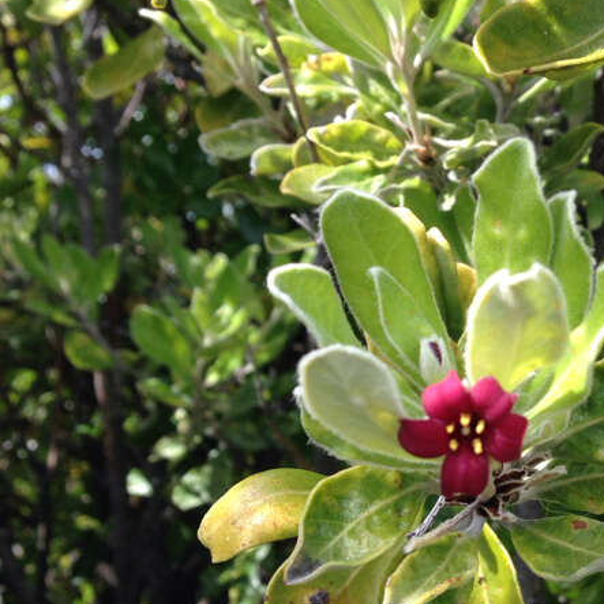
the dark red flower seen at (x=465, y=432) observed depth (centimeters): 35
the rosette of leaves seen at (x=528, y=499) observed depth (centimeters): 38
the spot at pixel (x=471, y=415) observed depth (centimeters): 35
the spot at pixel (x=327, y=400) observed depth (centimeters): 33
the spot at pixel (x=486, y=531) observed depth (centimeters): 37
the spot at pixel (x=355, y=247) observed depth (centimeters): 36
